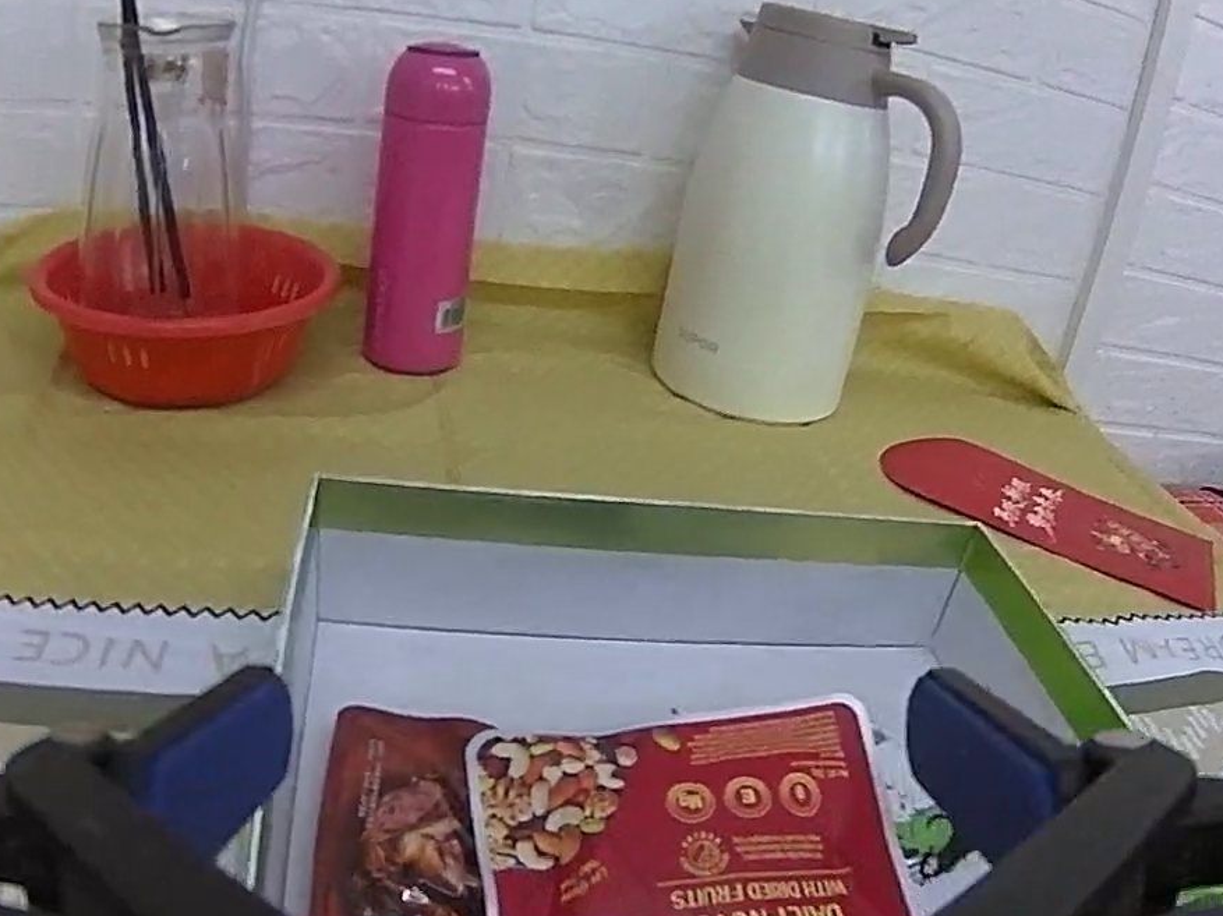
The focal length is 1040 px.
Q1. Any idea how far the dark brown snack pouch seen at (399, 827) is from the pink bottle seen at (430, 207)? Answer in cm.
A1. 39.5 centimetres

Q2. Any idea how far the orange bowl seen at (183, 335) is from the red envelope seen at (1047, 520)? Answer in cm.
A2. 51.0 centimetres

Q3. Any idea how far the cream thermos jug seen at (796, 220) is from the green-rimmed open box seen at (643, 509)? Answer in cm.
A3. 28.4 centimetres

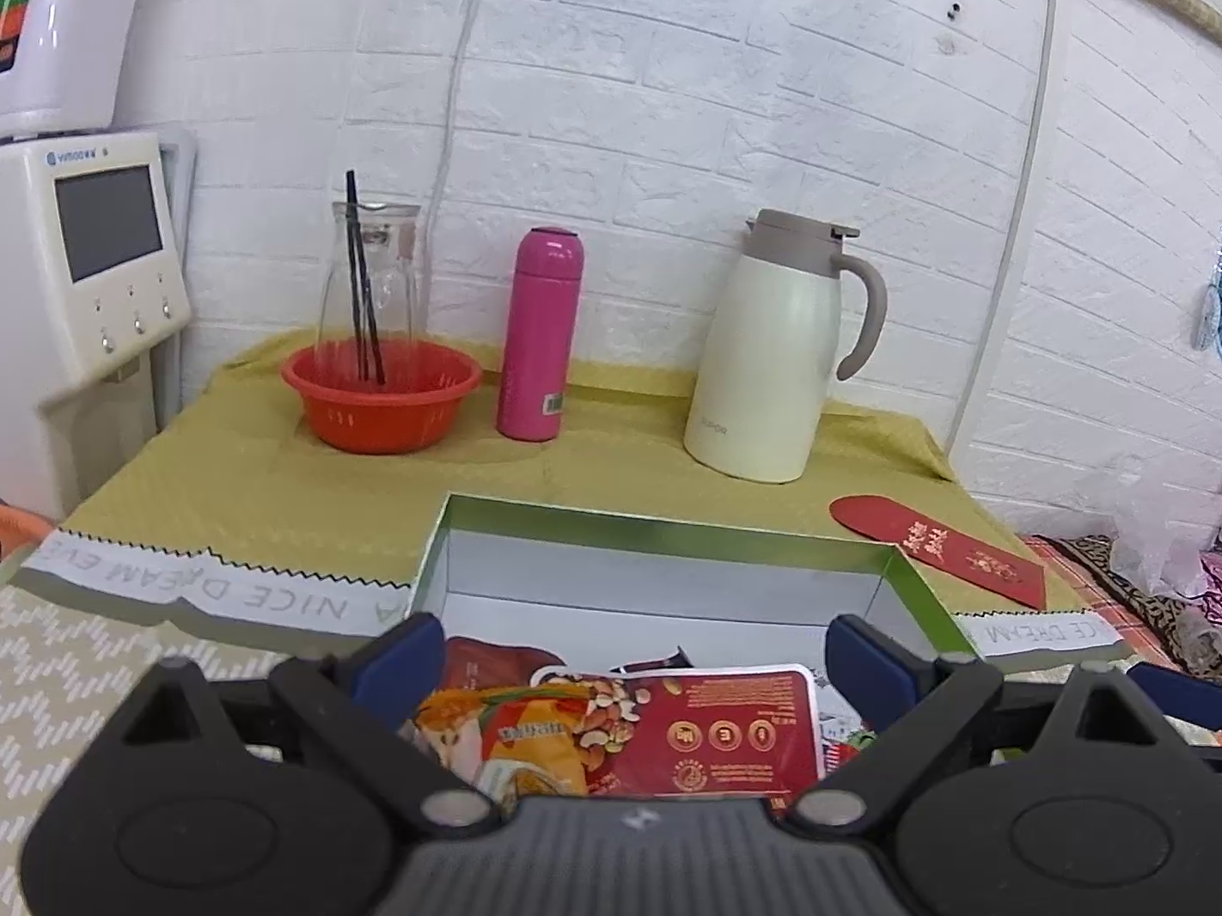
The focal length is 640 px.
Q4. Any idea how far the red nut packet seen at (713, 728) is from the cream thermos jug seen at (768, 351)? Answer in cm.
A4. 40.1 centimetres

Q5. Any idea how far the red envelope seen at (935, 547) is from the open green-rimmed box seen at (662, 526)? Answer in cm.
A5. 32.4 centimetres

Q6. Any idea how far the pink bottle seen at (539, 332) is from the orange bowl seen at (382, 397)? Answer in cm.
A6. 16.3 centimetres

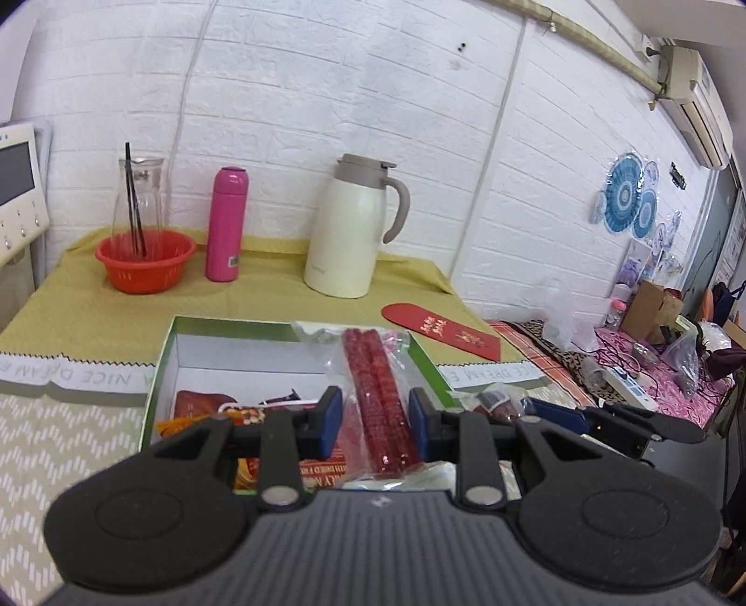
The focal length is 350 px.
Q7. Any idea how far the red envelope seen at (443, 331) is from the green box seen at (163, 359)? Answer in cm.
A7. 46.6 centimetres

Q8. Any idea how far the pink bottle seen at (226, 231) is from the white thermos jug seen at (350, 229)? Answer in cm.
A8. 21.8 centimetres

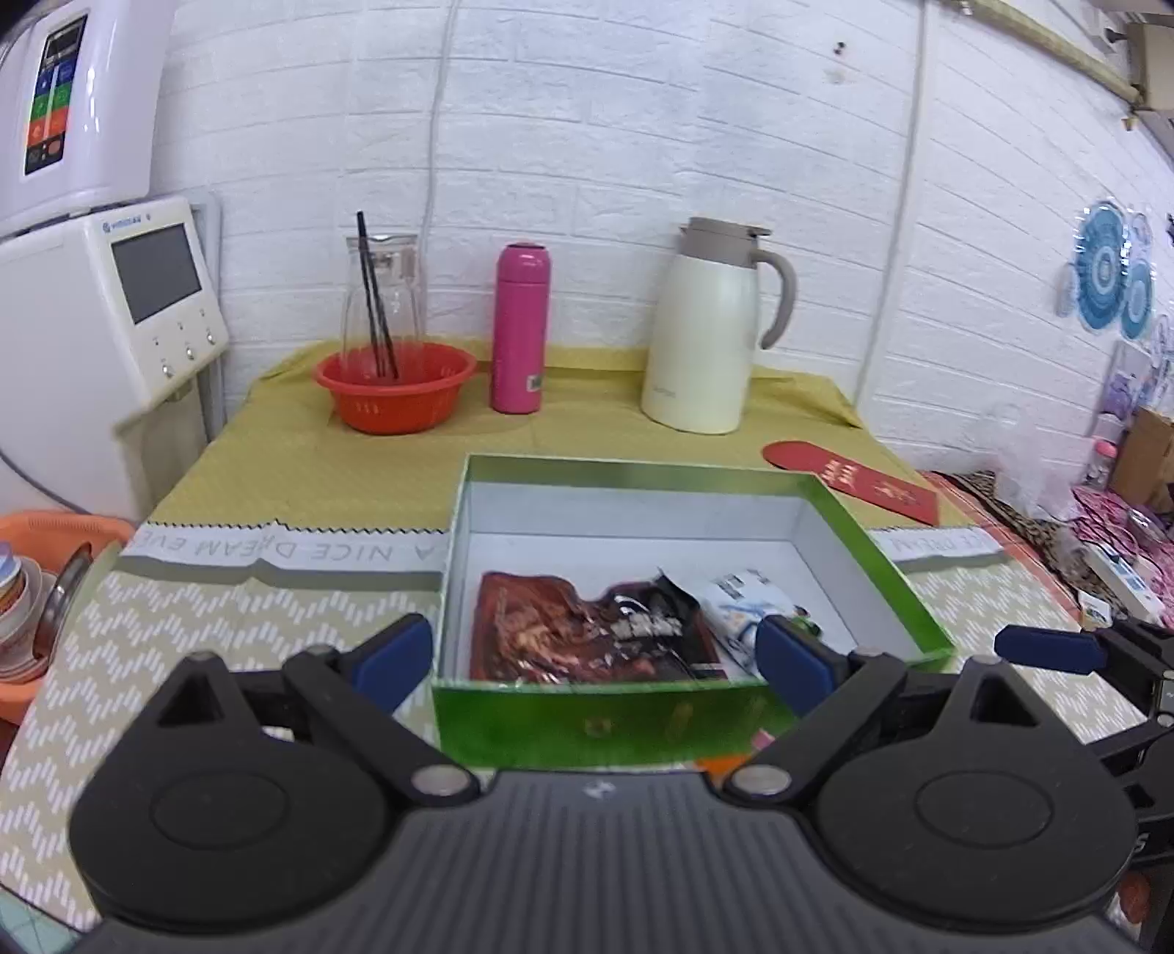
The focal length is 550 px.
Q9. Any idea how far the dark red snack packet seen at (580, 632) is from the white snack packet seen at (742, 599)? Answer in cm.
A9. 11.0 centimetres

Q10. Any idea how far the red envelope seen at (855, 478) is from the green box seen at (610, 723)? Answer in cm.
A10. 49.5 centimetres

